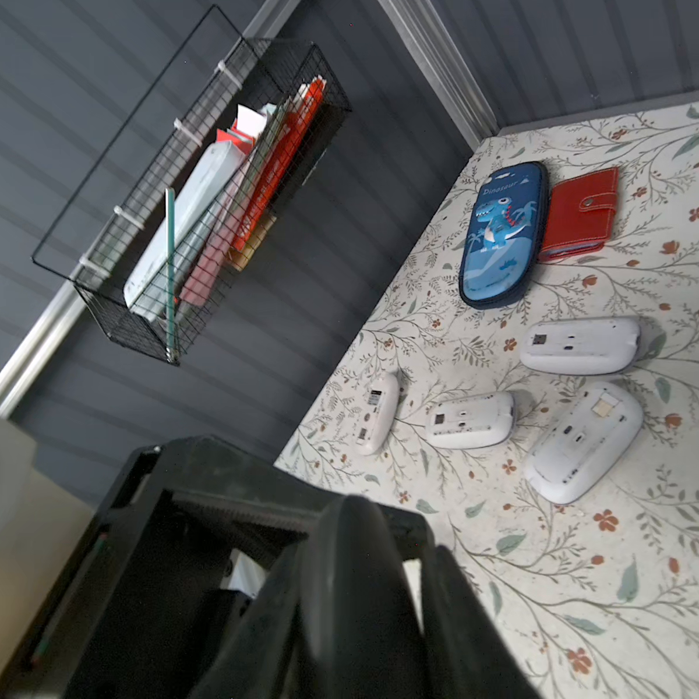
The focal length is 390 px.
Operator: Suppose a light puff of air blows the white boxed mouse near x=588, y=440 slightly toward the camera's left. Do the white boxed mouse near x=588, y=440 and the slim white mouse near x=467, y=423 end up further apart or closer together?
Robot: closer together
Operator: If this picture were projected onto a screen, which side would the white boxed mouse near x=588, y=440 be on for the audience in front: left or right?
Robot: right
